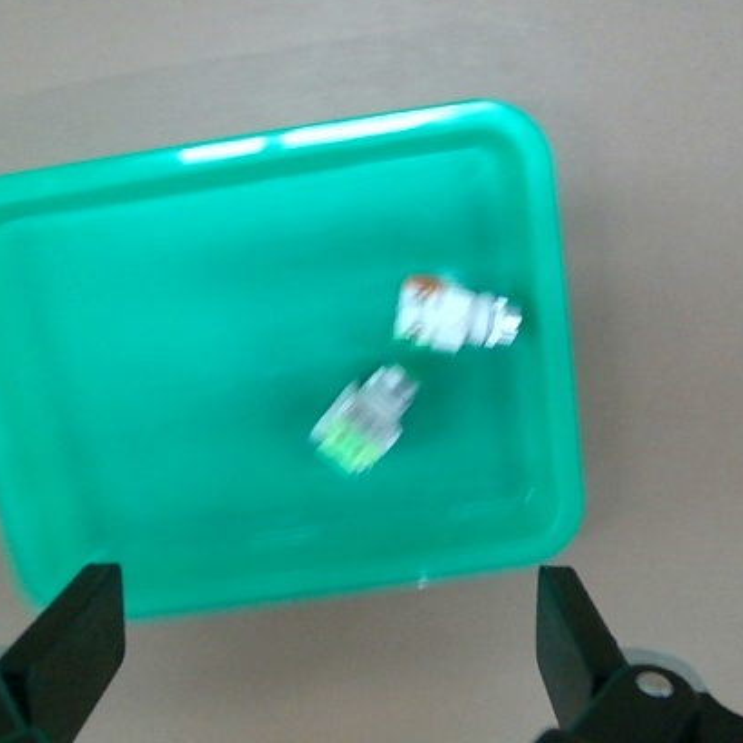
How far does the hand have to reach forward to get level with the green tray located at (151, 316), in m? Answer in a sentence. The approach depth from the fingertips to the green tray located at (151, 316) is about 0.240 m.
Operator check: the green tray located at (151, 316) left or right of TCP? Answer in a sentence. In this image, the green tray located at (151, 316) sits on the gripper's left.
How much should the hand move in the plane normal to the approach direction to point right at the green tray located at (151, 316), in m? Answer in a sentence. In the end effector's frame, pointing the fingers straight at the green tray located at (151, 316) calls for a shift of 0.119 m left and 0.041 m up.
